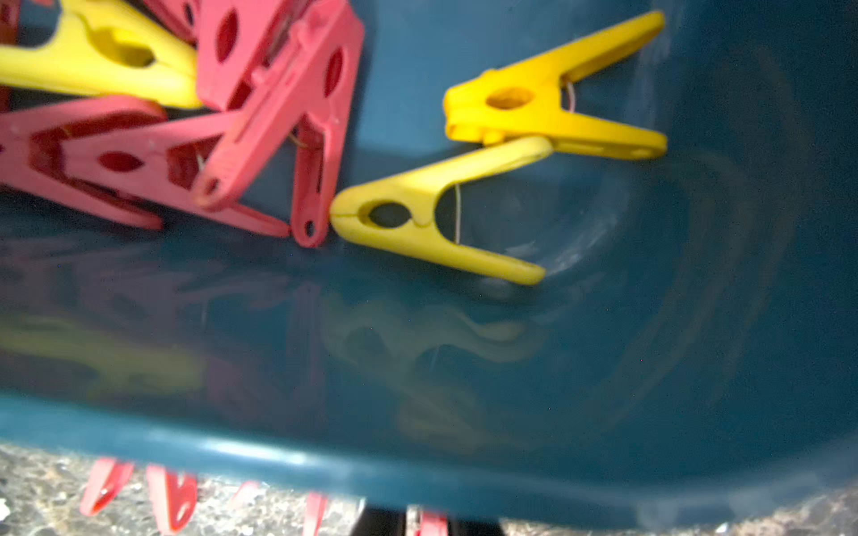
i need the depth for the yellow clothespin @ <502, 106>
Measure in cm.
Roughly 7.8 centimetres

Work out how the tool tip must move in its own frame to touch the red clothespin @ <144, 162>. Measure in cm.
7.4 centimetres to the left, 7.7 centimetres up and 1.9 centimetres forward

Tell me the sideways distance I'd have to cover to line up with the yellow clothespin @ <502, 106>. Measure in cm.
1.9 centimetres to the right

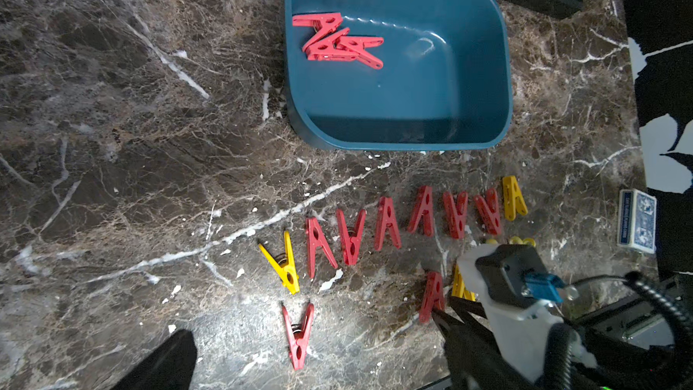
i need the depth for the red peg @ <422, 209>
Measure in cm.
Roughly 29.9 centimetres

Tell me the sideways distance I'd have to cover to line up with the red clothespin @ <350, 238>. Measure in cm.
3.5 centimetres to the right

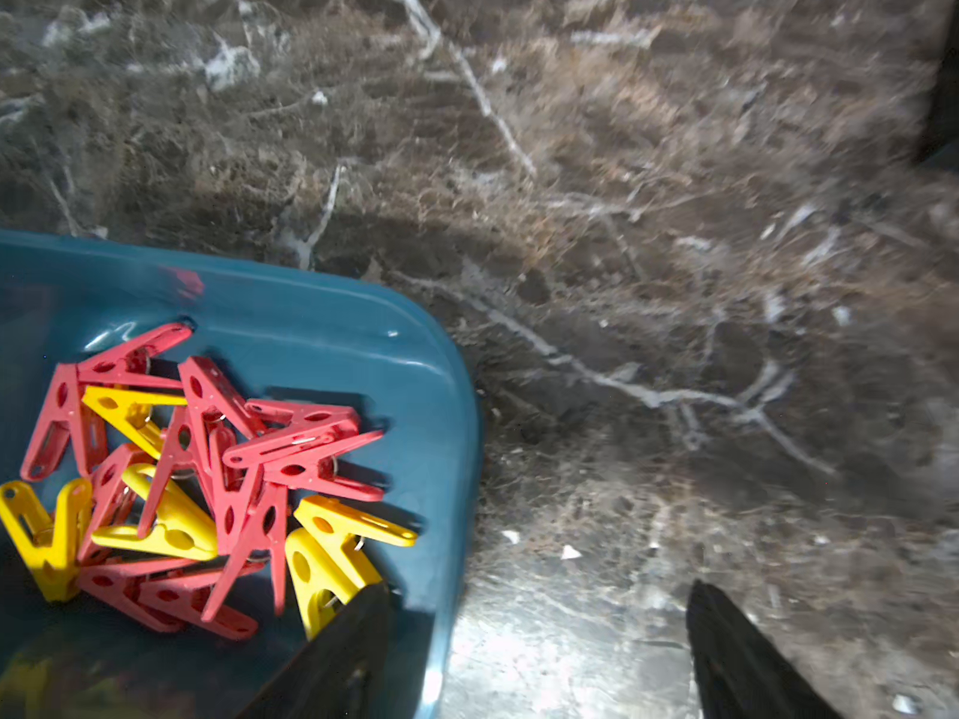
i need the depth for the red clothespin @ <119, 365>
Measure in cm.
Roughly 20.2 centimetres

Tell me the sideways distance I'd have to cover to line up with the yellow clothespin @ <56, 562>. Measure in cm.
22.4 centimetres to the left

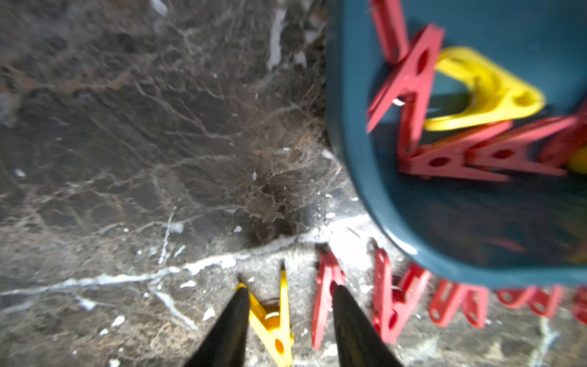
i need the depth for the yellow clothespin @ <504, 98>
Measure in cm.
Roughly 9.6 centimetres

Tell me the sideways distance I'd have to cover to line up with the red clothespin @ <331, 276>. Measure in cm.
2.4 centimetres to the right

